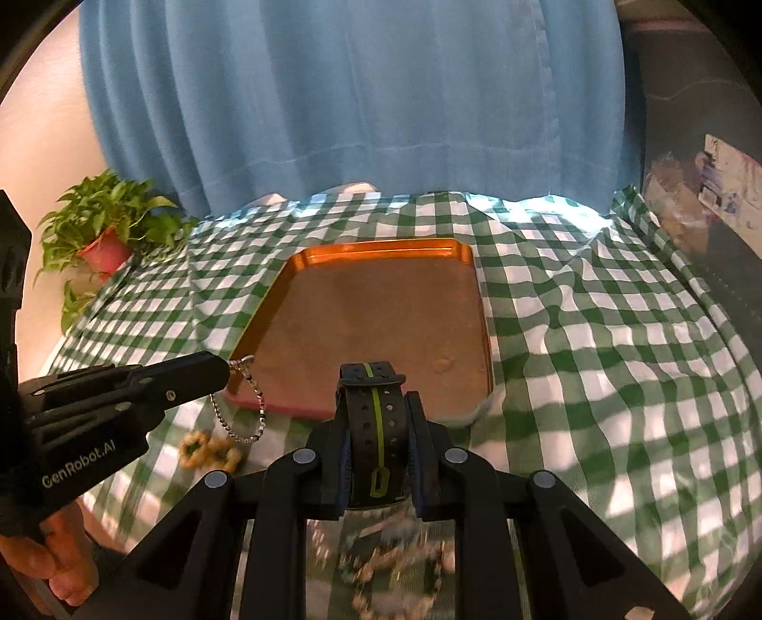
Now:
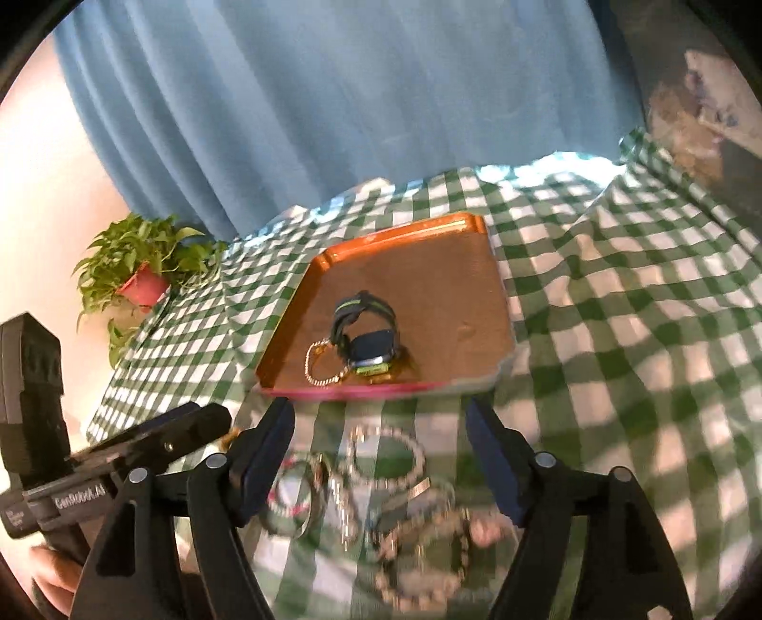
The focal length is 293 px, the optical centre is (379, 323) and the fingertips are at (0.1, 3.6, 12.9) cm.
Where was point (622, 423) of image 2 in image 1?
[583, 471]
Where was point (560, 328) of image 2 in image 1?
[535, 375]
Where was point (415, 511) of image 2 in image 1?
[388, 539]
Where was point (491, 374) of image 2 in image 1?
[470, 413]
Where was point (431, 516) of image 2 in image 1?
[407, 545]
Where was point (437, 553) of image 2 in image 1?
[412, 578]
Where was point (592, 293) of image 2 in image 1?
[567, 345]
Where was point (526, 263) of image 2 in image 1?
[507, 303]
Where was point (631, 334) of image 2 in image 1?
[598, 390]
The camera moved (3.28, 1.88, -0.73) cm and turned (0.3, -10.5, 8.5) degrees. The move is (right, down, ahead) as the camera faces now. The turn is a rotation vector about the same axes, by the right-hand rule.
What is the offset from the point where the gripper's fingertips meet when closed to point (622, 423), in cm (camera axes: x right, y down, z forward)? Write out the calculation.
Same point in image 1: (583, 471)
Lens distortion: too large to triangulate
Depth ~ 12.9 cm
Right of the camera ~ 15.4 cm
Down from the camera ~ 6.3 cm
Offset = (right, down, depth) - fingertips = (15.4, 6.3, 12.9) - (0.1, 3.6, 12.9) = (15.3, 2.7, 0.0) cm
If I closed now, would that point be between the fingertips? no
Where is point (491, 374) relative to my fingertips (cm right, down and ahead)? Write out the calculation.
Same point in image 1: (470, 413)
Lens distortion: small
With the camera's turn undone = (470, 413) rotated by (-0.3, 10.5, -8.5) degrees = (547, 402)
Disparity in x = 547 - 491 = 56 px
Pixels from centre = 547 - 379 = 168 px
Depth = (focal length * move right - pixels from centre * move ahead) / disparity = (293 * 3.28 - 168 * (-0.73)) / 56 = (961.04 - (-122.64)) / 56 = 1083.68 / 56 = 19.4 cm
Right of the camera ~ 7.8 cm
Down from the camera ~ 3.5 cm
Offset = (right, down, depth) - fingertips = (7.8, 3.5, 19.4) - (0.1, 3.6, 12.9) = (7.7, -0.1, 6.5) cm
If I closed now, would that point be between the fingertips? no
